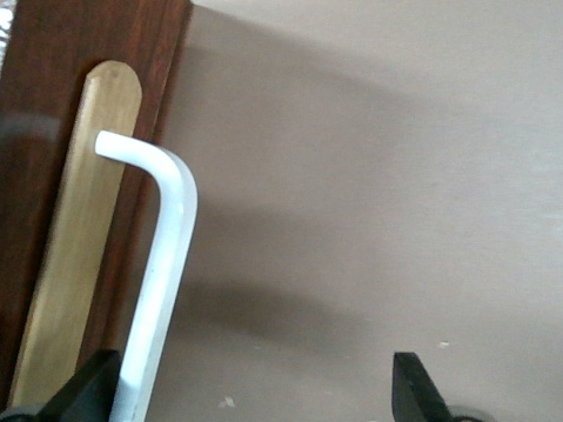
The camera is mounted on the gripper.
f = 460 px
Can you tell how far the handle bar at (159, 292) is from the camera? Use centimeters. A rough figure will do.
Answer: 13 cm
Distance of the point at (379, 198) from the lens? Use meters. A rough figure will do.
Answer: 0.26 m
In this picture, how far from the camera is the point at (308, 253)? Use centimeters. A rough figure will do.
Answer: 27 cm
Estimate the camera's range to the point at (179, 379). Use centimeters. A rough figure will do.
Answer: 29 cm
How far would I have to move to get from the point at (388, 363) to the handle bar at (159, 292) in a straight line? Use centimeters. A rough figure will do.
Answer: 18 cm
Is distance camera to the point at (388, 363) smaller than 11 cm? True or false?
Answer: False
